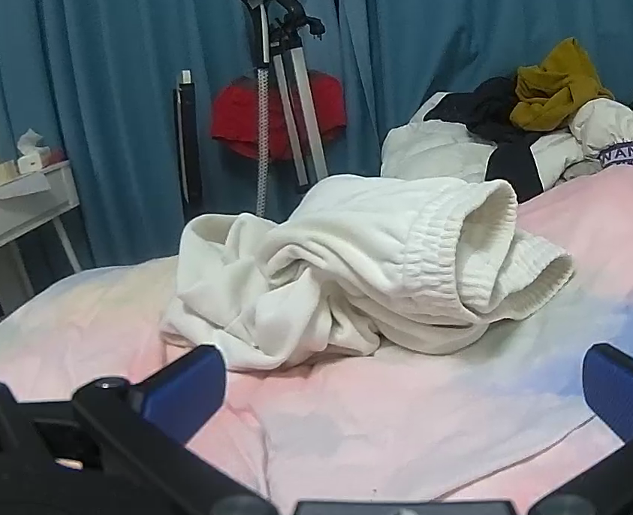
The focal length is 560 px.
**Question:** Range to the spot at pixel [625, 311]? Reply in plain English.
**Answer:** Seen from the camera, the spot at pixel [625, 311] lies at a depth of 38 centimeters.

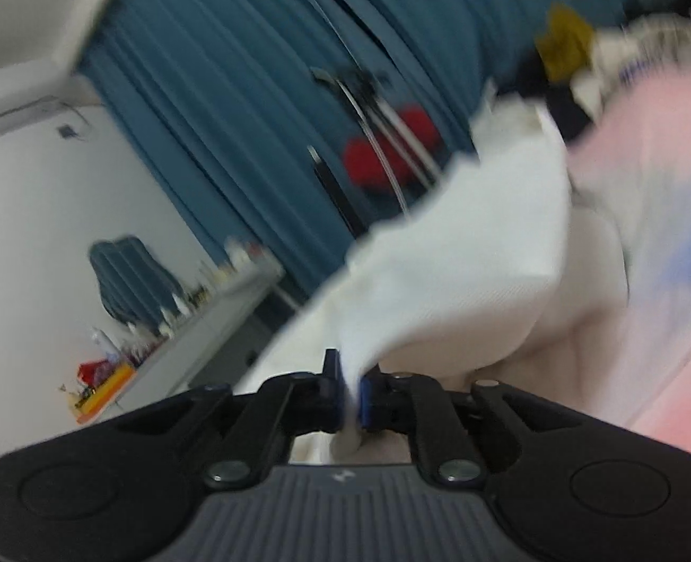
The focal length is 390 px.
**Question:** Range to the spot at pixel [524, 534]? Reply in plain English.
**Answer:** Seen from the camera, the spot at pixel [524, 534] lies at a depth of 4 centimeters.

